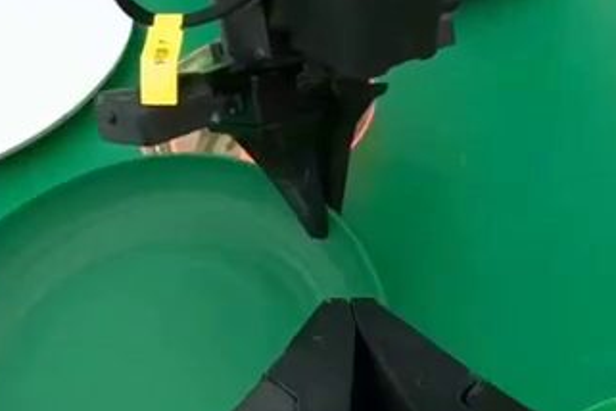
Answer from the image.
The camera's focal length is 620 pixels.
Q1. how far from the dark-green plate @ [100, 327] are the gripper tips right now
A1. Around 24.6 centimeters.

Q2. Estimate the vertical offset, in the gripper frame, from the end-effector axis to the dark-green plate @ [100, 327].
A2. 10.6 centimeters down.

